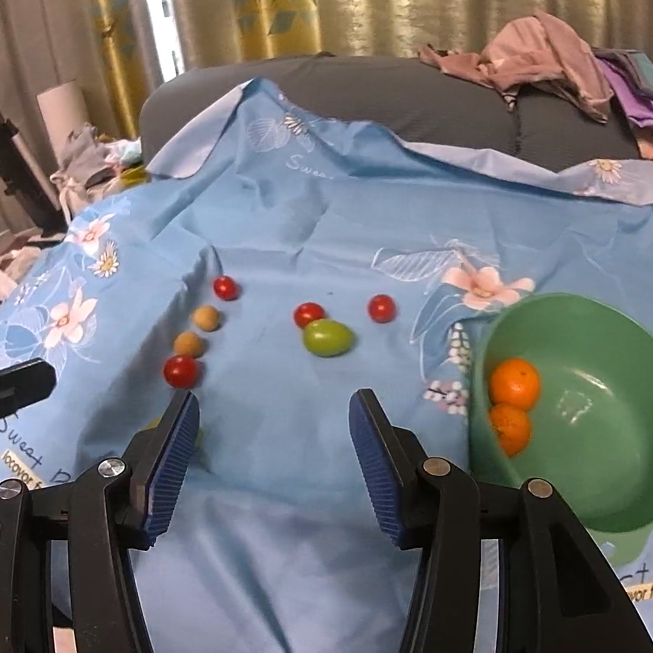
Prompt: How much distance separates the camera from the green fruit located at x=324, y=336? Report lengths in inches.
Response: around 12 in

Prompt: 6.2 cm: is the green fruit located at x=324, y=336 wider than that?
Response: nope

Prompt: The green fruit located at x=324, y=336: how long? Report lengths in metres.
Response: around 0.05 m

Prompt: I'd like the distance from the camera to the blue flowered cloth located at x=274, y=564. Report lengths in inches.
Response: around 7 in

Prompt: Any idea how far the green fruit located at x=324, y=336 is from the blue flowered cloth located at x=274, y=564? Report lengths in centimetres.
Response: around 19 cm

